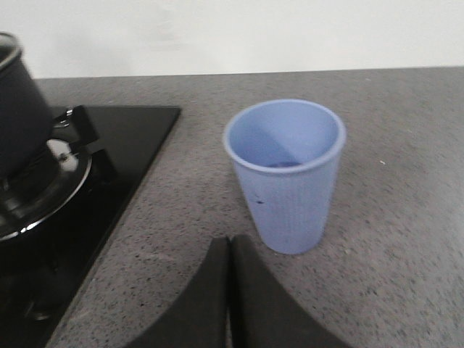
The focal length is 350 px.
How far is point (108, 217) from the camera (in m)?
0.352
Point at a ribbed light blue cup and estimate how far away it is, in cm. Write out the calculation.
Pixel: (284, 144)
Endpoints: (261, 236), (293, 99)
Size in the image = √((293 - 261)² + (236 - 99)²) = 141 px
Actual size ≈ 11.3 cm
Distance = focal length × actual size / size in the image = 350 × 11.3 / 141 = 28.0 cm
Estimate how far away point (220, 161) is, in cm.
40.2
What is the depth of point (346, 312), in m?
0.257
